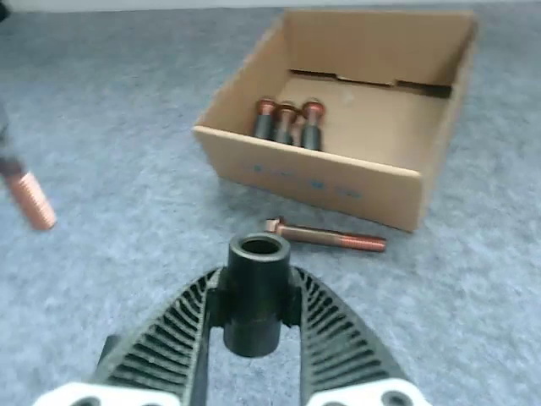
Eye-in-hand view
Taking its longest dimension, the sleeve measures about 1.4 inches.
